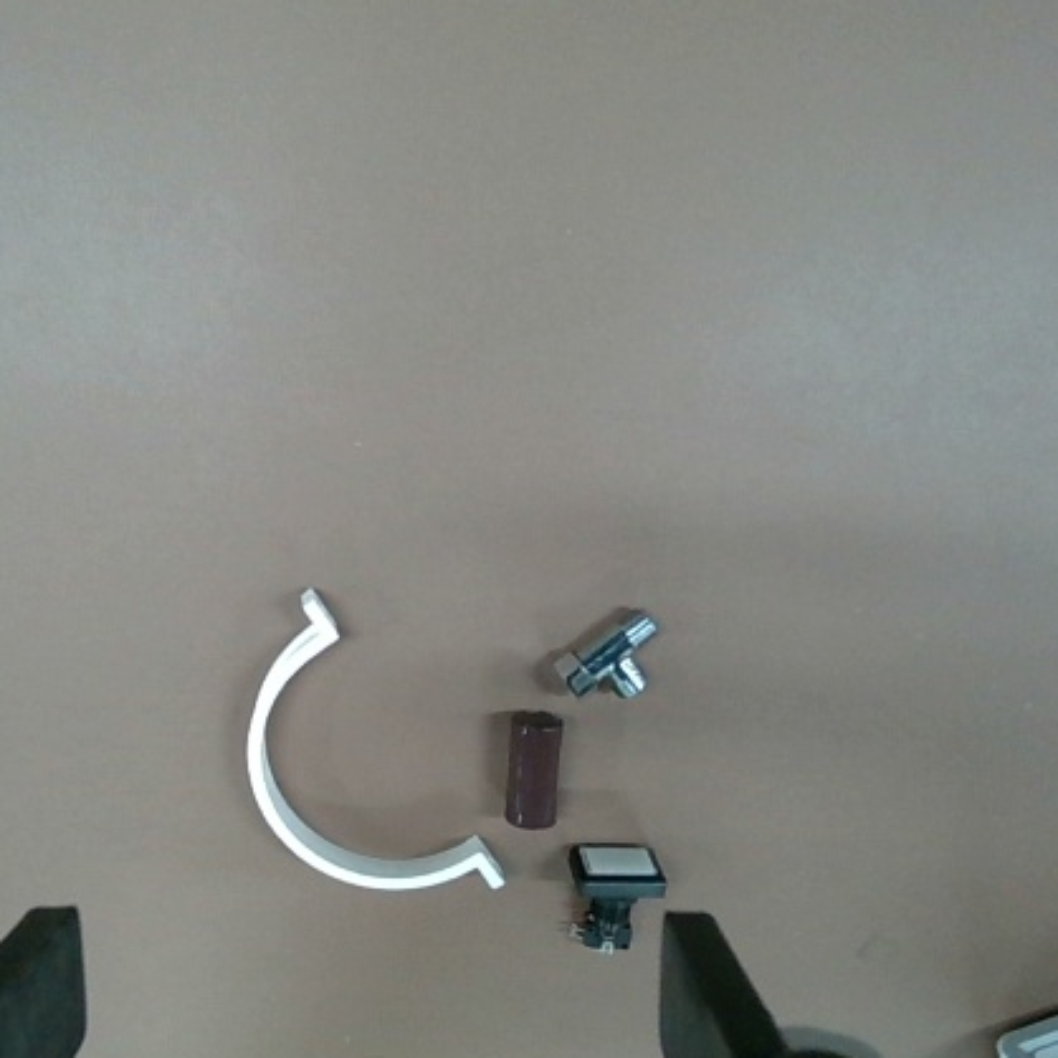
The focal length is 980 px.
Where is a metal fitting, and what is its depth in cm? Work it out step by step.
Pixel: (603, 656)
Endpoints: (600, 636), (635, 694)
Apparent span = √((635 - 600)² + (694 - 636)²) = 68 px
True span ≈ 3.9 cm
Distance = focal length · true span / apparent span = 980 · 3.9 / 68 = 56.2 cm
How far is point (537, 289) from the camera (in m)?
0.513
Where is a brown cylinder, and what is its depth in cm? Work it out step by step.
Pixel: (530, 765)
Endpoints: (534, 712), (534, 828)
Apparent span = 828 - 712 = 116 px
True span ≈ 6.6 cm
Distance = focal length · true span / apparent span = 980 · 6.6 / 116 = 55.8 cm
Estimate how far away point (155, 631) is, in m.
0.535
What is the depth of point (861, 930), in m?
0.609
